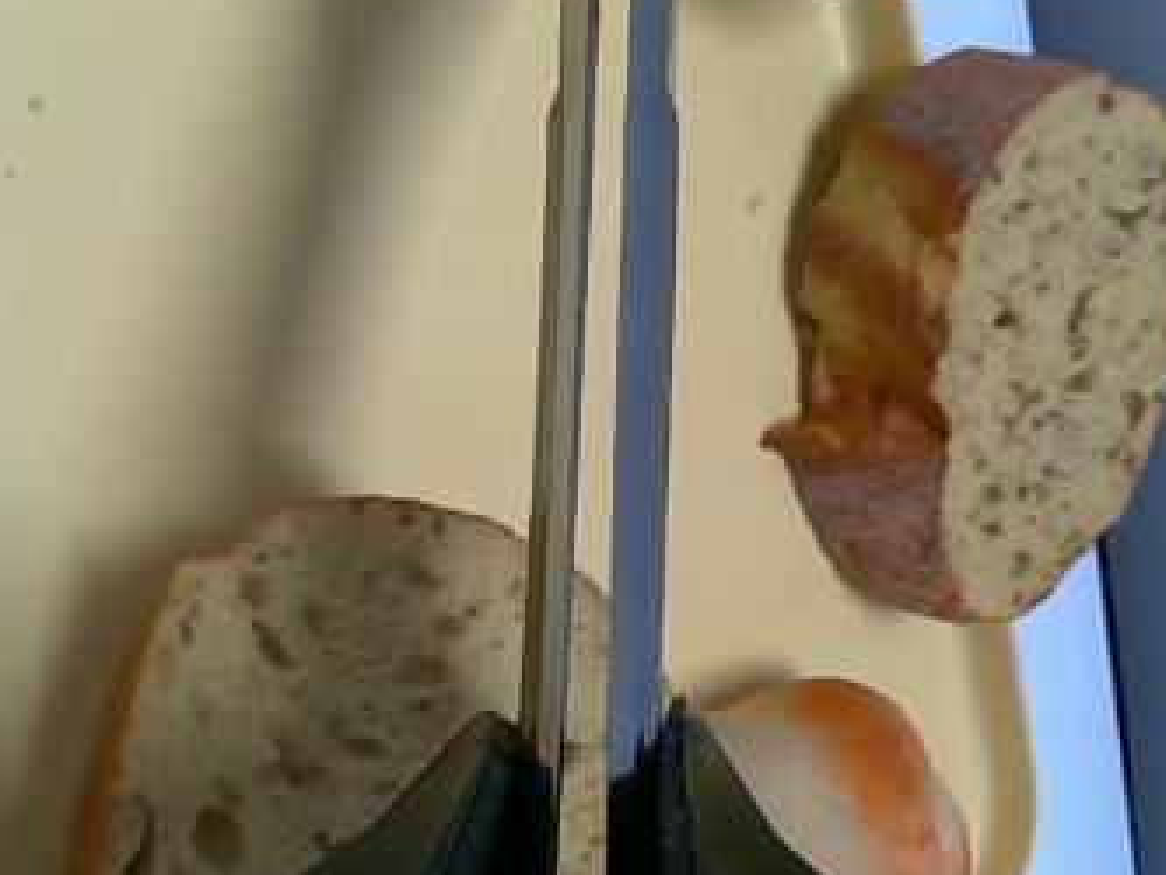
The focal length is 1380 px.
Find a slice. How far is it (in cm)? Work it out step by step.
Position in the image: (1013, 218)
Edge pixels: (930, 612), (1041, 60)
Size in the image = √((1041 − 930)² + (612 − 60)²) = 563 px
True size ≈ 10.2 cm
Distance from the camera = focal length × true size / size in the image = 1380 × 10.2 / 563 = 25.0 cm
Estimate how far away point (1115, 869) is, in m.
0.406
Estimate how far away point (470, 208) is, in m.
0.197
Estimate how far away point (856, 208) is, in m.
0.241
